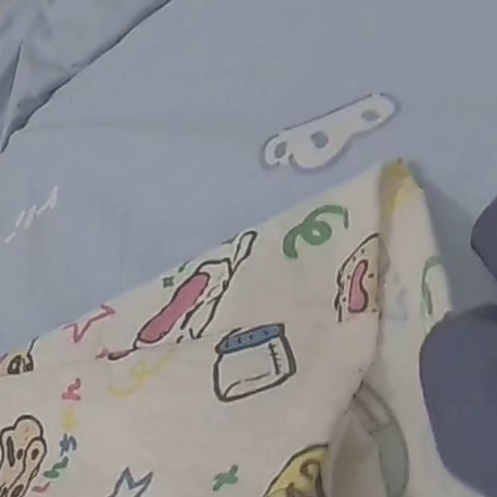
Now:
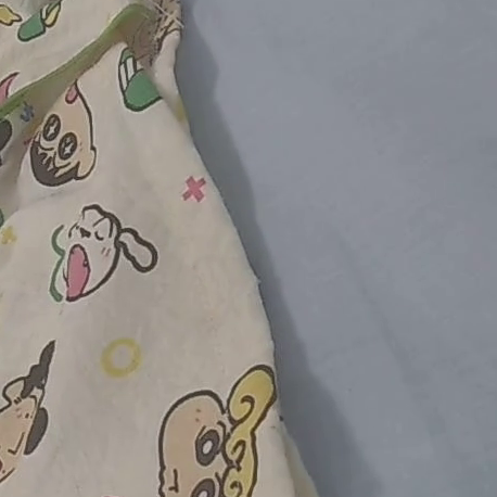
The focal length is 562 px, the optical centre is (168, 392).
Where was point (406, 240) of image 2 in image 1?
out of view
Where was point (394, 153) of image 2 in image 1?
out of view
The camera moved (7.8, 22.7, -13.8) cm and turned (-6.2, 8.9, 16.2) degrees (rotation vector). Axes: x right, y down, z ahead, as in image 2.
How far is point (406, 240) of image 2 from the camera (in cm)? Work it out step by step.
Match in image 1: out of view, so can't triangulate
Depth ~ 12.3 cm
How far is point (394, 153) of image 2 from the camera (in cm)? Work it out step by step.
Match in image 1: out of view, so can't triangulate
Depth ~ 12.9 cm
